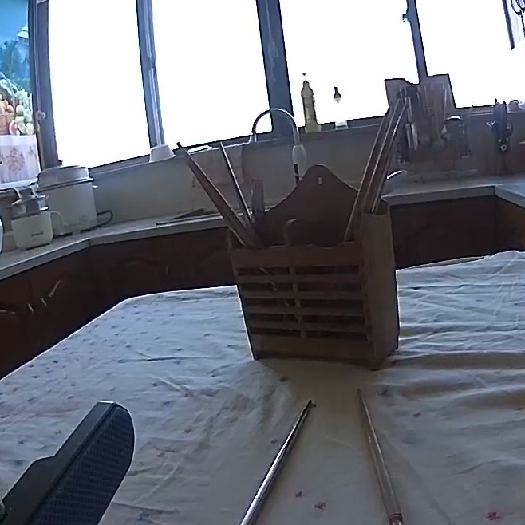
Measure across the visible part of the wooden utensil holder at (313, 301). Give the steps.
Physical span ≈ 15.6 cm
Opposite edges: (244, 317), (395, 282)
Apparent span = √((395 − 244)² + (317 − 282)²) = 155 px
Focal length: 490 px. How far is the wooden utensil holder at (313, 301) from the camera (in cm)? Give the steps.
Depth = focal length × physical span ÷ apparent span = 490 × 15.6 ÷ 155 = 49.3 cm
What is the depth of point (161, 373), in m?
0.478
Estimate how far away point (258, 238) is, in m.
0.487
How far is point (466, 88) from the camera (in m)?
2.082
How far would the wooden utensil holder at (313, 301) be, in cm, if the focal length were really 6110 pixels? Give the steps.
Depth = focal length × physical span ÷ apparent span = 6110 × 15.6 ÷ 155 = 614.9 cm
